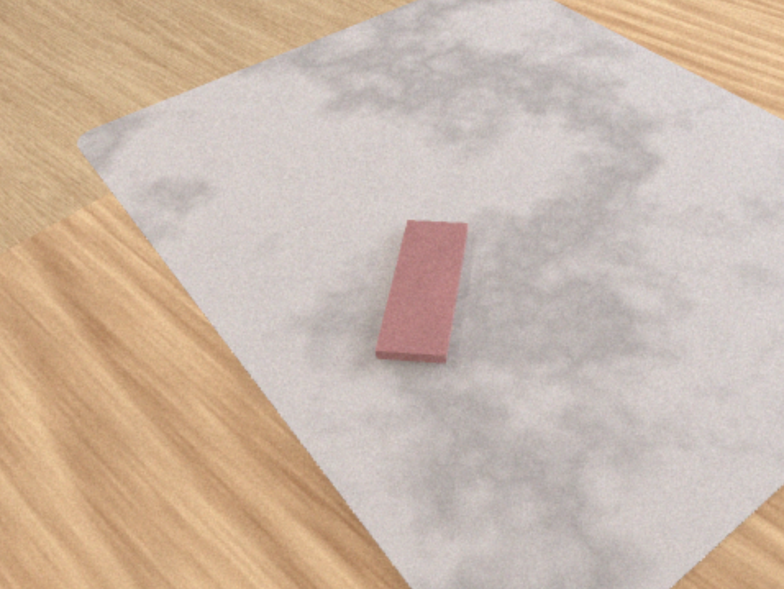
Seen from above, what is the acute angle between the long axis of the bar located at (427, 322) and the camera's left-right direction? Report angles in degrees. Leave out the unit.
80
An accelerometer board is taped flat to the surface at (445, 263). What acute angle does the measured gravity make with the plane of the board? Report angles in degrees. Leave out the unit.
90
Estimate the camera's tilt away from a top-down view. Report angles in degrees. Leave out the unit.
43
